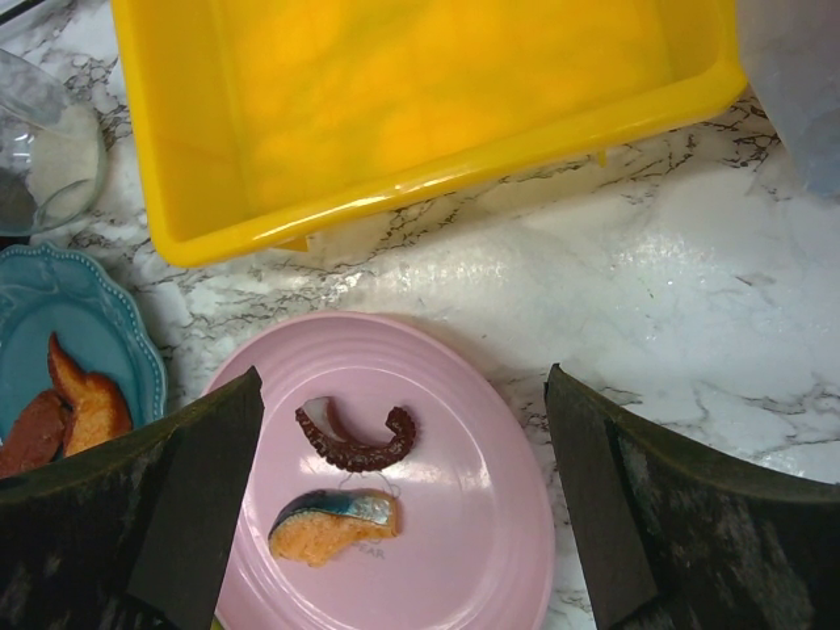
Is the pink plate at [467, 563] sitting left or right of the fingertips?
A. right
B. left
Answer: A
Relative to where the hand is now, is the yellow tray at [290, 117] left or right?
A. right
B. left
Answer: B
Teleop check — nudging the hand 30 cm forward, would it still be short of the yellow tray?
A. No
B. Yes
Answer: A
